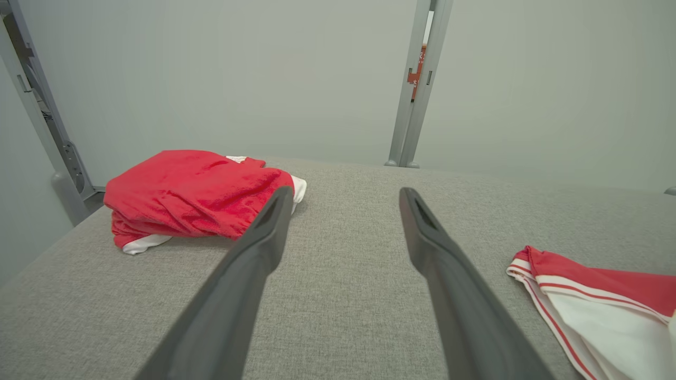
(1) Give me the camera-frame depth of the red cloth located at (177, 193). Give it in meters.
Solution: 0.255
